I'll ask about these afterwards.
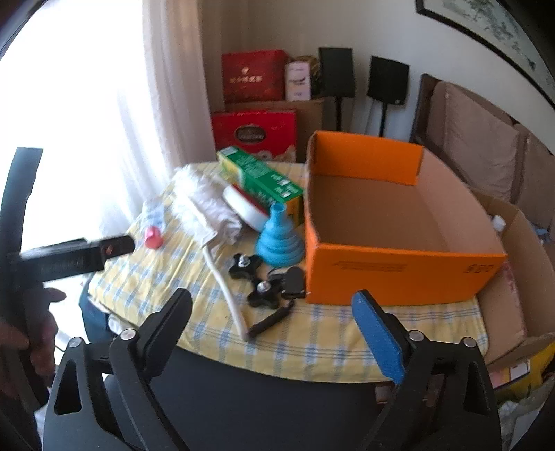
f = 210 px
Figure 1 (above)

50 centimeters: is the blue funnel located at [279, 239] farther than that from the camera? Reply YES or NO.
NO.
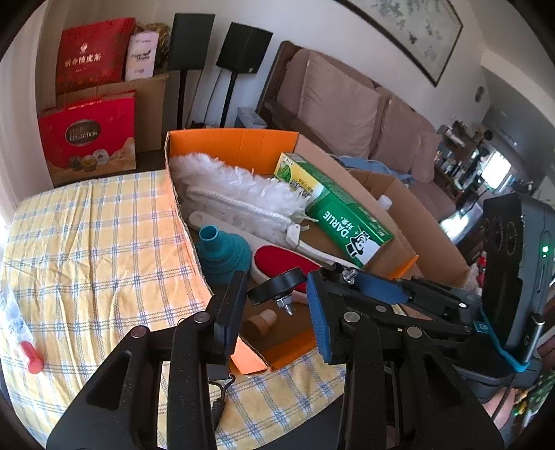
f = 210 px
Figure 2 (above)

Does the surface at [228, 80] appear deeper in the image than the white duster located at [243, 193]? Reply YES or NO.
YES.
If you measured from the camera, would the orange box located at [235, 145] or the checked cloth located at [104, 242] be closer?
checked cloth
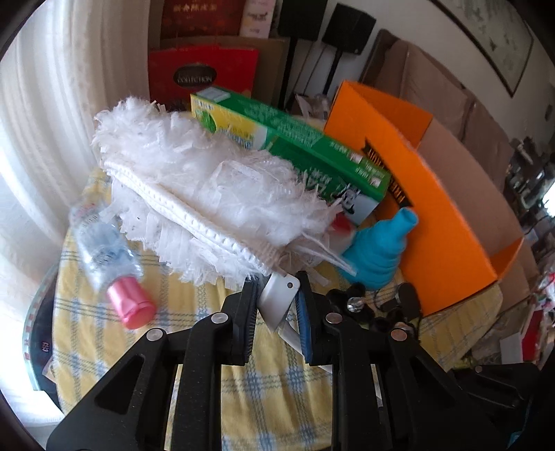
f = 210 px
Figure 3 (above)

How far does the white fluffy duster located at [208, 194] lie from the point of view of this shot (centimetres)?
9.8
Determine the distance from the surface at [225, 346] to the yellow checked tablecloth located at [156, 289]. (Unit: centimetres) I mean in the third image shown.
11.5
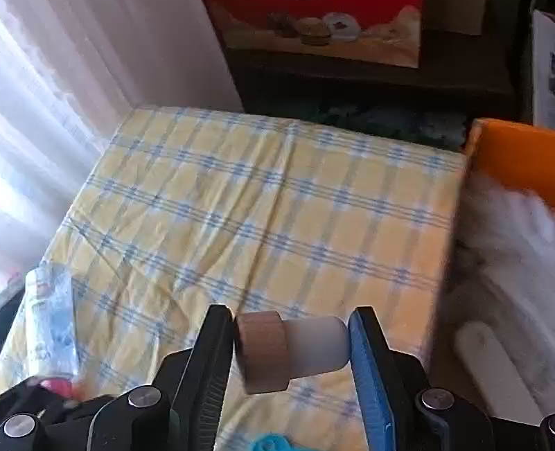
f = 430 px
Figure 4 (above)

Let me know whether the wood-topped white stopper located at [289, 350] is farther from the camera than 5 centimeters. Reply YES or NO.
YES.
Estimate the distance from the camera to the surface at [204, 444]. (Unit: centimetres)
7.6
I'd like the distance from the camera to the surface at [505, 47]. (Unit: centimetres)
57.4
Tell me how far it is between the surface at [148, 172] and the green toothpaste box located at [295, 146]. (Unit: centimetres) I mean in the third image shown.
13.4
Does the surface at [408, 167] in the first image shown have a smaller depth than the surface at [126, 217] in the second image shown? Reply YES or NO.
NO.
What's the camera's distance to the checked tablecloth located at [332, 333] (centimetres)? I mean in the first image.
18.9
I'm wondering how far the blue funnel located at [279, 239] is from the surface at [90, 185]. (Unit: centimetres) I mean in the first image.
51.3
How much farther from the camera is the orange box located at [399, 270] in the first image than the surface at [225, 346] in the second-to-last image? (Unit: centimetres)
9.8
